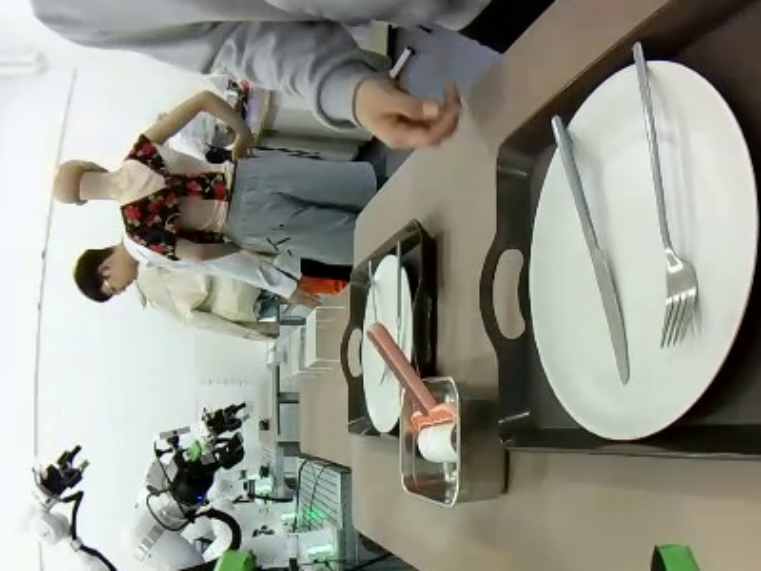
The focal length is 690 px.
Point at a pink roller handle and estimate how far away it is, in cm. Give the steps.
Location: (377, 332)
Opposite edges: (372, 326), (431, 411)
Apparent span = sqrt((431 - 372)^2 + (411 - 326)^2) = 103 px
Actual span: about 10.7 cm
Depth = focal length * actual span / apparent span = 690 * 10.7 / 103 = 71.7 cm
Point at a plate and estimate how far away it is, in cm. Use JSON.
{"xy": [702, 147], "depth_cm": 39.0}
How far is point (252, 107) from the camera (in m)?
4.261
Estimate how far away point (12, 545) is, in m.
3.927
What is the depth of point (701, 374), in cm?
38.9
